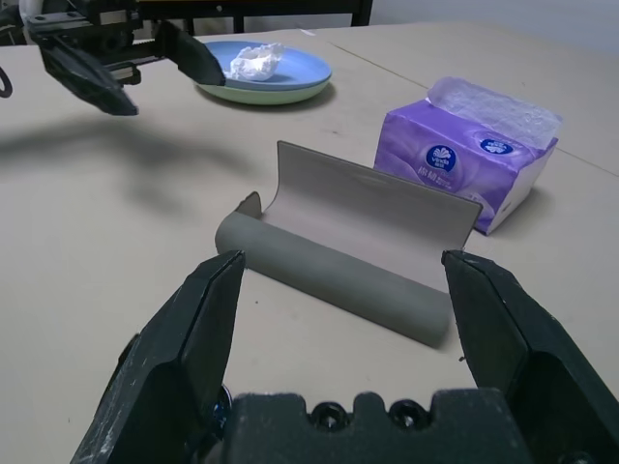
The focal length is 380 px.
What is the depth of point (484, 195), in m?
0.295
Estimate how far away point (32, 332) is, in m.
0.199
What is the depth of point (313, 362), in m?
0.203
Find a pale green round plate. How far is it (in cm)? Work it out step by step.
Pixel: (250, 97)
Endpoints: (213, 95), (319, 92)
Size in pixels = √((319 - 213)² + (95 - 92)²) = 106 px
True size ≈ 13.1 cm
Distance from the camera = focal length × true size / size in pixels = 380 × 13.1 / 106 = 47.0 cm
